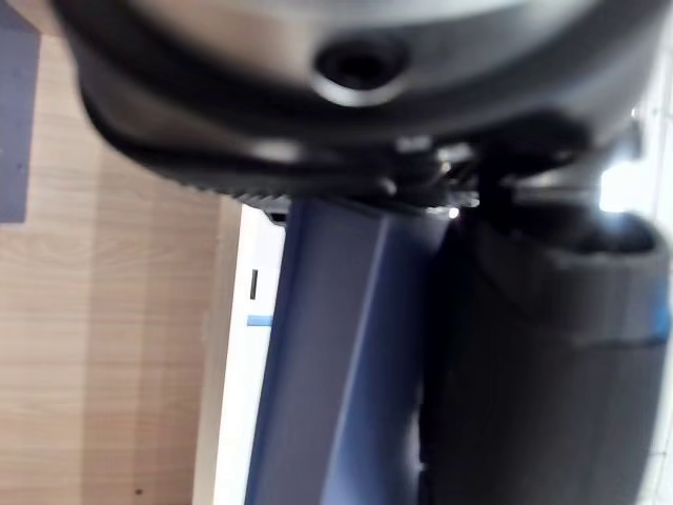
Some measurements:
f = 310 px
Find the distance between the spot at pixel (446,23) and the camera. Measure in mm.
33 mm

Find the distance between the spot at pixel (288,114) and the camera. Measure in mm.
46 mm

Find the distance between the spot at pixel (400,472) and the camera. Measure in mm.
82 mm

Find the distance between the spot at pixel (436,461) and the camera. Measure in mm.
65 mm

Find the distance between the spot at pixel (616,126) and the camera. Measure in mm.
47 mm

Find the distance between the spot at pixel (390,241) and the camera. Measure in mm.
69 mm

